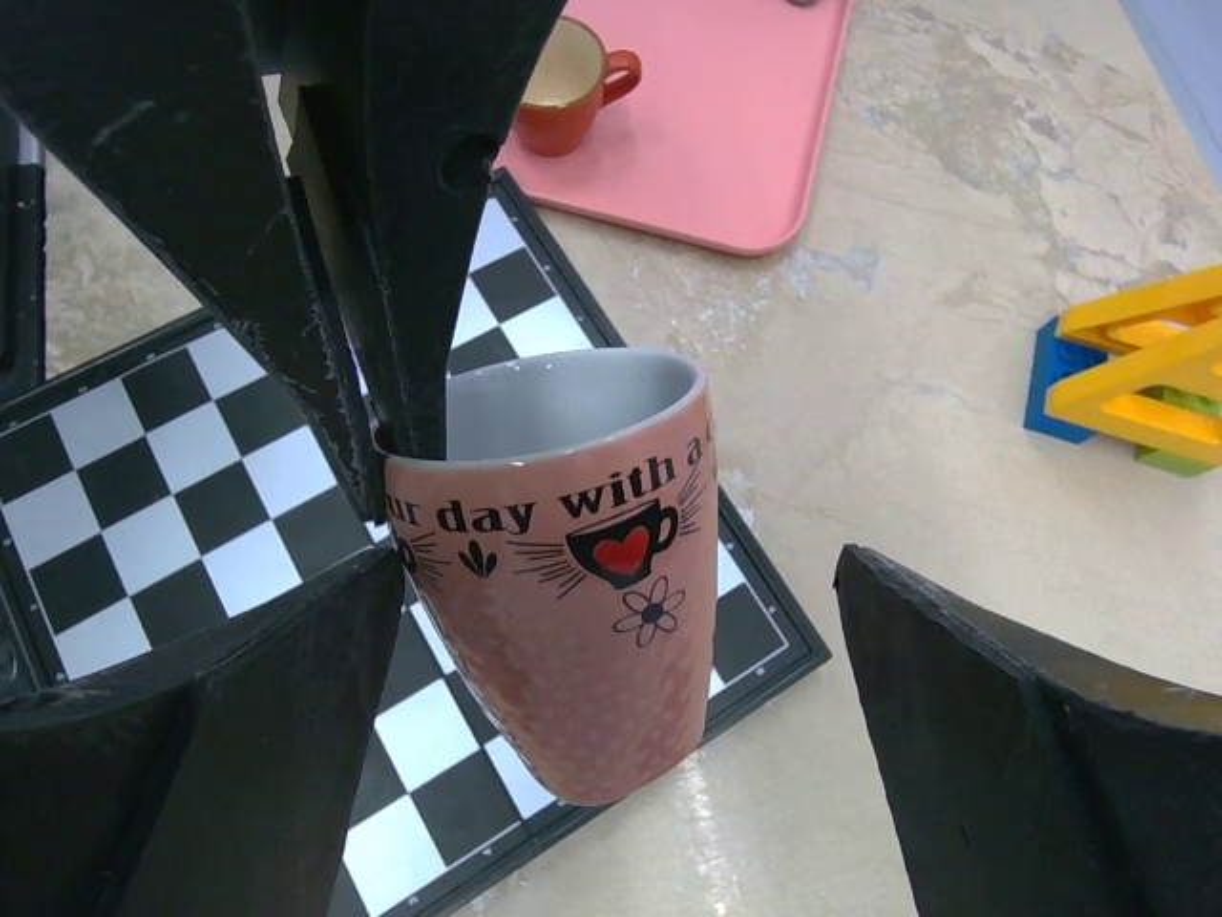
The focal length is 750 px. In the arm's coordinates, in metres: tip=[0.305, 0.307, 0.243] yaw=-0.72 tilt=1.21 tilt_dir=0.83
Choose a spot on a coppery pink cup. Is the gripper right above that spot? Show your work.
Coppery pink cup: pixel (558, 545)
Going straight down, the gripper lands at: (619, 560)
Gap right in the picture: about -0.011 m
Gap up in the picture: about -0.002 m
Picture right, in the arm's axes = (cos(yaw), sin(yaw)) = (cos(-0.72), sin(-0.72)) = (0.752, -0.659)
Picture up, in the arm's axes = (-sin(yaw), cos(yaw)) = (0.659, 0.752)
Move = gap right * picture right + gap up * picture up = -0.011 * (0.752, -0.659) + (-0.002) * (0.659, 0.752) = (-0.010, 0.006) m
New position = tip + move = (0.305, 0.307) + (-0.010, 0.006) = (0.295, 0.313) m
Distance to move = sqrt((-0.010)^2 + 0.006^2) = 0.012 m
Lined up (within 0.02 m)? 0.012 < 0.02, so yes
